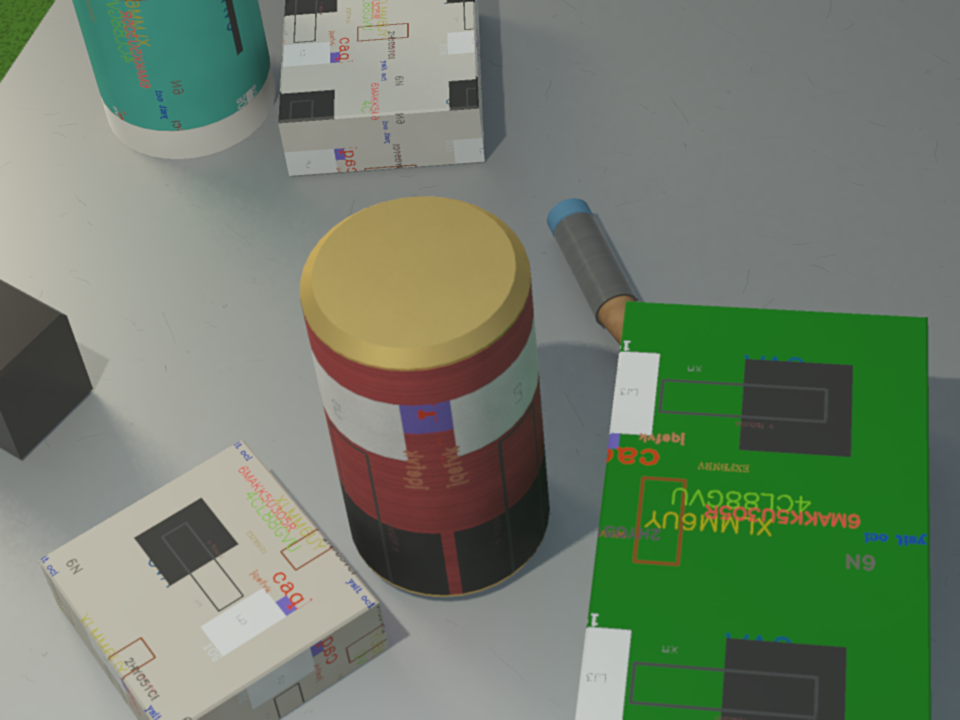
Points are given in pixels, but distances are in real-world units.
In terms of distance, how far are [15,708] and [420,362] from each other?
0.185 metres

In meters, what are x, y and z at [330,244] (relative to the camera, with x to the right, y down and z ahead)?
(-0.043, -0.033, 0.568)

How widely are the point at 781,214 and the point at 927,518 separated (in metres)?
0.187

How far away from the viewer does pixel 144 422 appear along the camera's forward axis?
689 millimetres

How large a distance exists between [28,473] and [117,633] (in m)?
0.100

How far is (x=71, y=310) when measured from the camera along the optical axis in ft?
2.380

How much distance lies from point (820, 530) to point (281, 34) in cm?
35.4

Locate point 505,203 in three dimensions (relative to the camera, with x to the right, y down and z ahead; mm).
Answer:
(10, -59, 744)

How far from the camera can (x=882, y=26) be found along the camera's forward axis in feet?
2.597

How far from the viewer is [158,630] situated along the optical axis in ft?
1.970

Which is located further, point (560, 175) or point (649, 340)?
point (560, 175)

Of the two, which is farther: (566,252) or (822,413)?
(566,252)

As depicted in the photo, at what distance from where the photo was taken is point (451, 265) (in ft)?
1.835

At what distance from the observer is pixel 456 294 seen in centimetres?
55.2

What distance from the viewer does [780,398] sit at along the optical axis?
0.605 m

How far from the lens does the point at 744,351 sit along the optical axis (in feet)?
2.027

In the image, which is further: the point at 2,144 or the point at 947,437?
the point at 2,144
